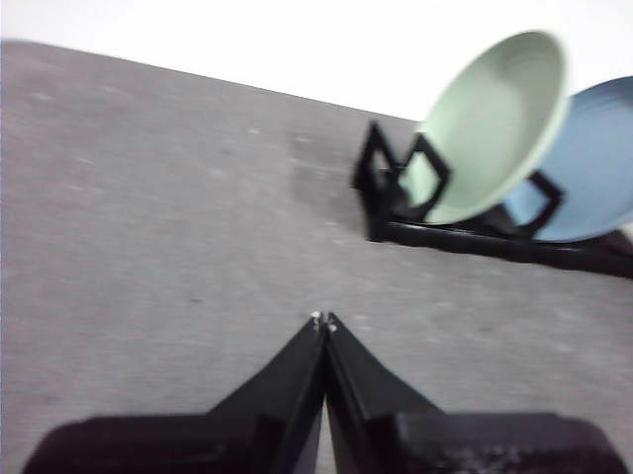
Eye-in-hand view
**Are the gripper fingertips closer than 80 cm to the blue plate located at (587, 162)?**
Yes.

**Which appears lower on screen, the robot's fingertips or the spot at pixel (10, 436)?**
The spot at pixel (10, 436).

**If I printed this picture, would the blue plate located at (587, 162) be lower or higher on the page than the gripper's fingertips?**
Higher.

